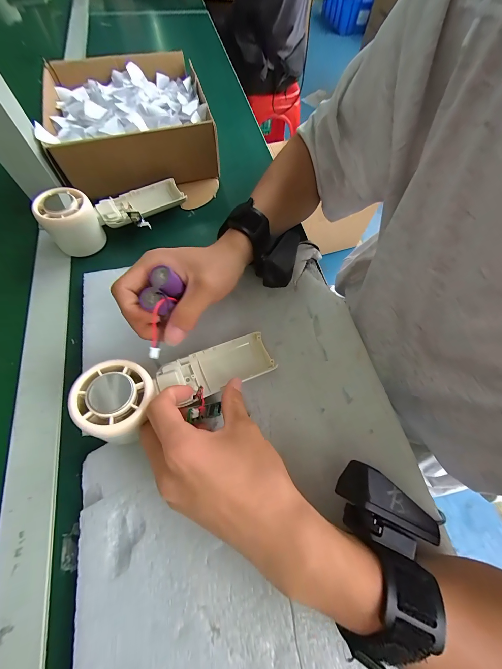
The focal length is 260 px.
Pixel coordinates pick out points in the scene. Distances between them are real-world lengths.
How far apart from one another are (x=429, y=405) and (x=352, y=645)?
0.190 m

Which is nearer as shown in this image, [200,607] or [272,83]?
[200,607]

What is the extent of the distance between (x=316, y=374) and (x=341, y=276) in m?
0.169

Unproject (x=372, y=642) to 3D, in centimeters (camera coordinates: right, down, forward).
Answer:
(6.5, 16.5, 13.8)

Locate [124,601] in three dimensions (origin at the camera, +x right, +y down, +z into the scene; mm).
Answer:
(-89, 188, 182)

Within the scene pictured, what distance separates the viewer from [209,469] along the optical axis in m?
0.152

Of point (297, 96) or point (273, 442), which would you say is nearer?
point (273, 442)

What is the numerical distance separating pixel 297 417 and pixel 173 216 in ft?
0.973

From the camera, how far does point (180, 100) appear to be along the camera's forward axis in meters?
0.373

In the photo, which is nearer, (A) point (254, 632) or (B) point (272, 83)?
(A) point (254, 632)

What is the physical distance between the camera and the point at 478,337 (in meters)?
0.184

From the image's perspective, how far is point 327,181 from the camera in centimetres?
30.9

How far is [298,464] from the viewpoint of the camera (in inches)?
8.75

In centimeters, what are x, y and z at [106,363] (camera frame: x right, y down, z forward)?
(-11.1, 2.3, 19.8)

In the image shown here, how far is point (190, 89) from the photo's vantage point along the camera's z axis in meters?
0.378

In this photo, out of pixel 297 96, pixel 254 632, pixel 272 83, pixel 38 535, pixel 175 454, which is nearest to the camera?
pixel 175 454

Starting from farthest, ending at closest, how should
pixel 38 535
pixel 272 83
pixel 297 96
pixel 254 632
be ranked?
pixel 297 96, pixel 272 83, pixel 38 535, pixel 254 632

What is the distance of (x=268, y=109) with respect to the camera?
3.598 feet

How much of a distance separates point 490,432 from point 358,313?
15.1 cm

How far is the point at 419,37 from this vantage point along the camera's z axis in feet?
0.585

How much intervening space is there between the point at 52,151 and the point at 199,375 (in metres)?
0.313

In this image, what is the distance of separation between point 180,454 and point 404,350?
9.19 inches

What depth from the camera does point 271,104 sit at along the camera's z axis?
3.522 ft
